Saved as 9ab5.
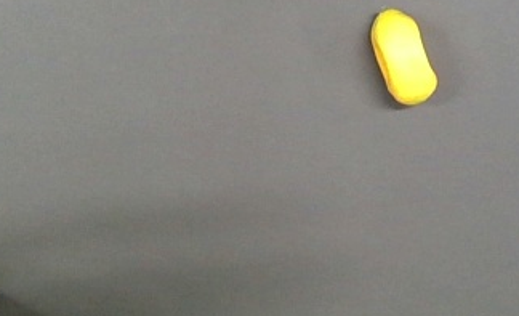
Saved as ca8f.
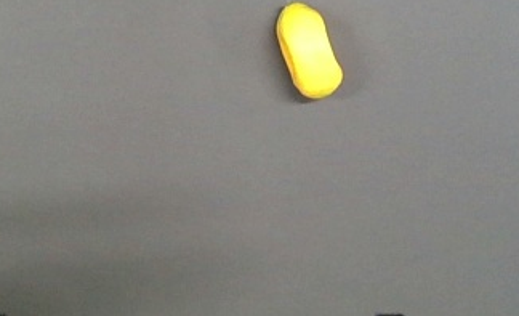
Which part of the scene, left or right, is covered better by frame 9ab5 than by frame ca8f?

left

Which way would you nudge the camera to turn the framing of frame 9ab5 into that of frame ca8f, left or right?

right

